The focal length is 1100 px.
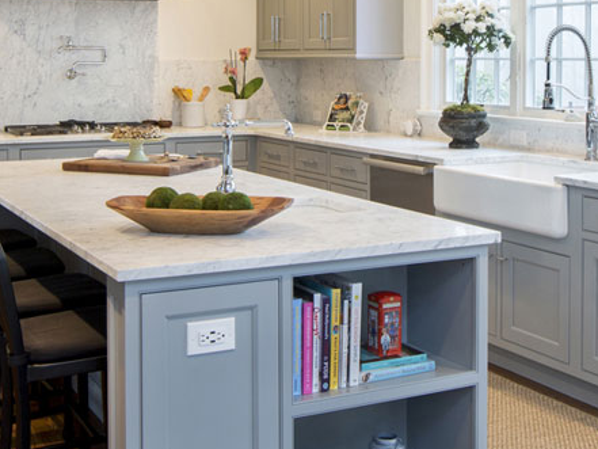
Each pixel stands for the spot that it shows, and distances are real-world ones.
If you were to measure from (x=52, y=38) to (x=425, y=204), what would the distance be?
299 centimetres

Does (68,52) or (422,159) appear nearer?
(422,159)

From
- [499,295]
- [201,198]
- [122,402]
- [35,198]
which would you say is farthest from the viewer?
[499,295]

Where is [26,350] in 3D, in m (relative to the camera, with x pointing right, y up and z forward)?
(-0.69, -0.32, 2.82)

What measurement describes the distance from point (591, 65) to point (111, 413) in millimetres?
3173

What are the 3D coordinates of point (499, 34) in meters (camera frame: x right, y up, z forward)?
(0.97, 0.92, 5.24)

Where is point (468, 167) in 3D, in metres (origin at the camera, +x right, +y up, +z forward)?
(0.73, 0.25, 4.69)

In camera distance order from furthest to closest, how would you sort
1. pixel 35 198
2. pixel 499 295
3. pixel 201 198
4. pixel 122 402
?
pixel 499 295
pixel 35 198
pixel 201 198
pixel 122 402

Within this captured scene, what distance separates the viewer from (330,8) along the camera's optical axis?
644 centimetres

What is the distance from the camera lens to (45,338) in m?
2.90

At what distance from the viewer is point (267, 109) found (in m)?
7.54

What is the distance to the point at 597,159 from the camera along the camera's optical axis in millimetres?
4827

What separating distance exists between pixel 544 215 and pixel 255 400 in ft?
6.18

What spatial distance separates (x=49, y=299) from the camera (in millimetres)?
3318

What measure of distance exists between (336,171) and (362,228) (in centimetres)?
302

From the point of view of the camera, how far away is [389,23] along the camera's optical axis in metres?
6.29

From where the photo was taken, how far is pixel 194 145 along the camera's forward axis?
266 inches

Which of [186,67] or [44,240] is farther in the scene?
[186,67]

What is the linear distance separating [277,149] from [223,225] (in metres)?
3.93

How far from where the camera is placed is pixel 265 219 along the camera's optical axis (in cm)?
287

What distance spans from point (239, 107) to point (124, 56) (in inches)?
34.1

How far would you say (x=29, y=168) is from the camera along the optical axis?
4.70 m

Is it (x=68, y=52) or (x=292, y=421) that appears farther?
(x=68, y=52)
